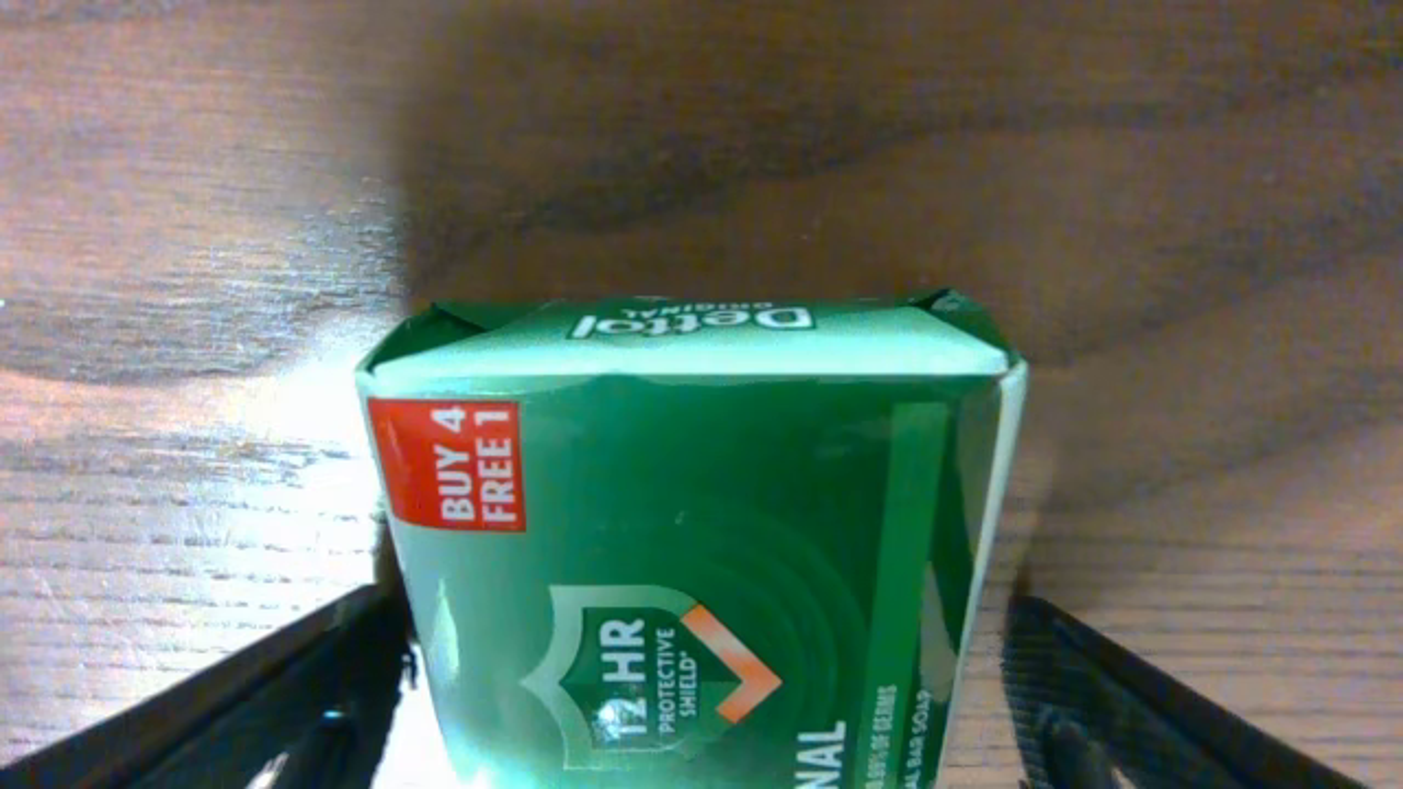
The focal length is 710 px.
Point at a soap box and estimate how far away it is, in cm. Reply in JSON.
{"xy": [693, 478], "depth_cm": 5.7}
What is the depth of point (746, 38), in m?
0.069
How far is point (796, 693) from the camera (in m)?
0.065
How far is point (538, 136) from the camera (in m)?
0.073
